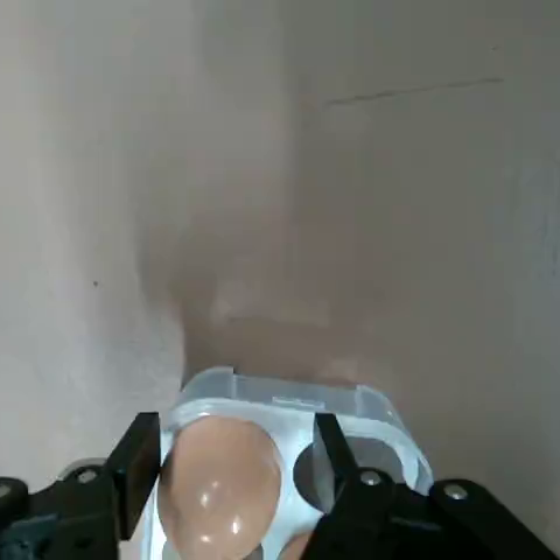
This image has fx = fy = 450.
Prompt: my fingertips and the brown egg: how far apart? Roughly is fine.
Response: 22 millimeters

